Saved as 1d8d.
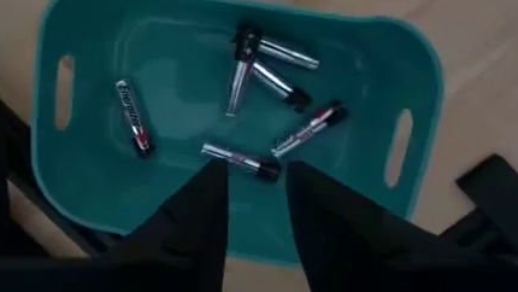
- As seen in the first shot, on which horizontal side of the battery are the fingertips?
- Right
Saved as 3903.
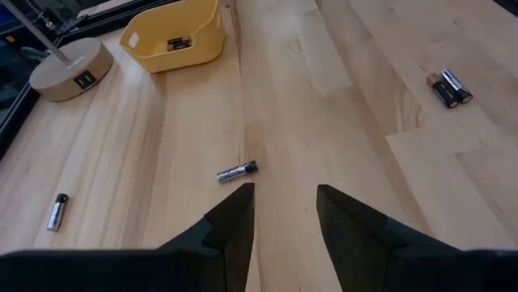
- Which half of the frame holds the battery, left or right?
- Right
